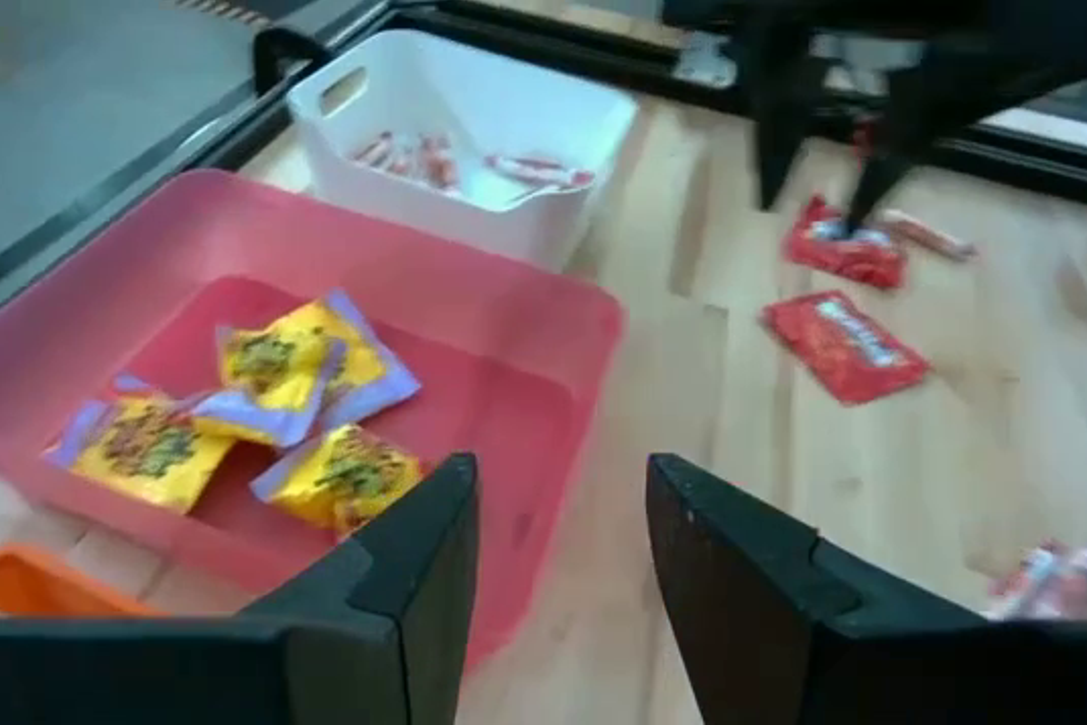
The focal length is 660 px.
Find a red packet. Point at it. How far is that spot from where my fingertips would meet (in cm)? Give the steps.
Where the fingertips would meet: pixel (566, 480), depth ~ 11.0 cm
Red packet: pixel (862, 362), depth ~ 40.6 cm
Forward = object depth - fingertip depth = 40.6 - 11.0 = 29.6 cm
Right of the fingertips ~ 21.1 cm
Down from the fingertips ~ -2.1 cm
Total distance = sqrt(forward**2 + right**2 + down**2) = sqrt(29.6**2 + 21.1**2 + (-2.1)**2) = 36.4 cm
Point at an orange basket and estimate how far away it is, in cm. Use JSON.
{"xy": [19, 583], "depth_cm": 22.6}
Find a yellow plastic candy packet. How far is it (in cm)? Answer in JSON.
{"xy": [131, 443], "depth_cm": 30.2}
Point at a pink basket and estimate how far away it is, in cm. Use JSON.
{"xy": [230, 248], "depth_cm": 39.0}
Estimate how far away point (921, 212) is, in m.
0.538
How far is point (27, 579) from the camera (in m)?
0.225
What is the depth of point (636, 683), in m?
0.271
